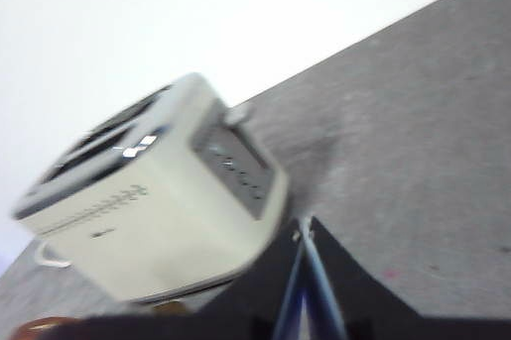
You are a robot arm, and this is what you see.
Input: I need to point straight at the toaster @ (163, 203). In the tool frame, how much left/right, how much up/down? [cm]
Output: Left by 12.7 cm / down by 12.3 cm.
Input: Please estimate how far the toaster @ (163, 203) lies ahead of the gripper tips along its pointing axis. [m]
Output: Approx. 0.250 m.
